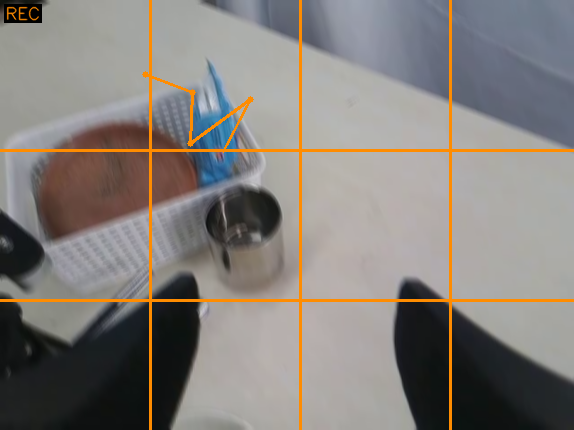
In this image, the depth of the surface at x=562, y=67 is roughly 74.9 centimetres.
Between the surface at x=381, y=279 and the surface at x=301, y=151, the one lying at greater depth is the surface at x=301, y=151.
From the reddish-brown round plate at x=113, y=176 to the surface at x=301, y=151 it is 21.3 centimetres.
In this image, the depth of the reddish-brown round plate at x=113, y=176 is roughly 44.9 centimetres.
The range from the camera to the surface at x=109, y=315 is 39.8 centimetres.
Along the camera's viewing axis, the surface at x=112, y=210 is 43.8 centimetres out.
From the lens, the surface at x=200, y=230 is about 42.5 centimetres away.
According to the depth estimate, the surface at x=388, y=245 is 44.6 centimetres from the camera.
